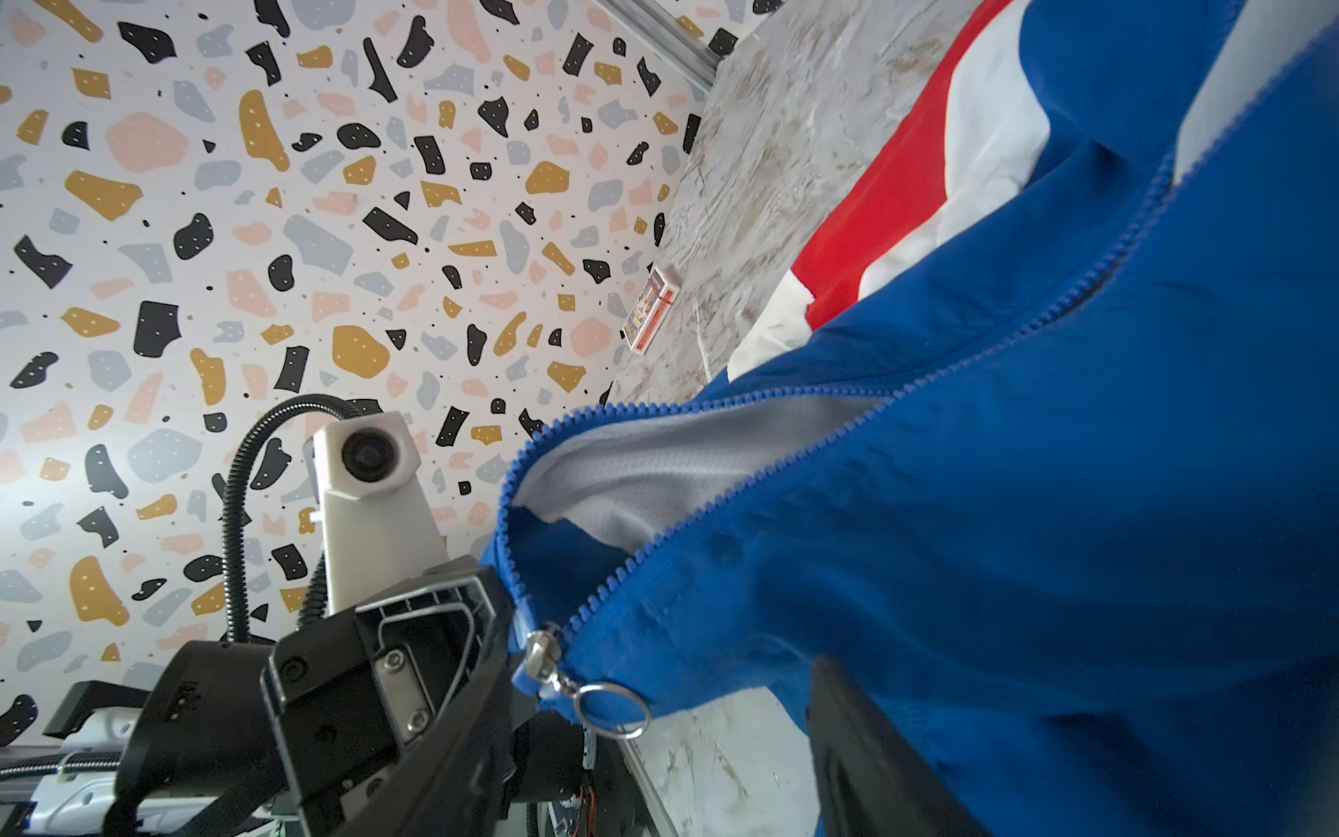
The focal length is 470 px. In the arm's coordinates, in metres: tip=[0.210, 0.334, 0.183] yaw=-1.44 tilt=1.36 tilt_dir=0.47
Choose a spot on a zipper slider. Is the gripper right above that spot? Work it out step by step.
Zipper slider: at (541, 643)
Going straight down, the gripper lands at: (983, 736)
Error right in the image ≈ -0.031 m
Error up in the image ≈ 0.013 m
Image right, in the arm's axes = (cos(yaw), sin(yaw)) = (cos(-1.44), sin(-1.44)) = (0.130, -0.991)
Image up, in the arm's axes = (-sin(yaw), cos(yaw)) = (0.991, 0.130)
Move = error right · image right + error up · image up = -0.031 · (0.130, -0.991) + 0.013 · (0.991, 0.130) = (0.009, 0.032) m
New position = tip + move = (0.210, 0.334) + (0.009, 0.032) = (0.219, 0.366) m
Length of the move = √(0.009² + 0.032²) = 0.033 m
Lined up (within 0.02 m)? 0.033 ≥ 0.02, so no
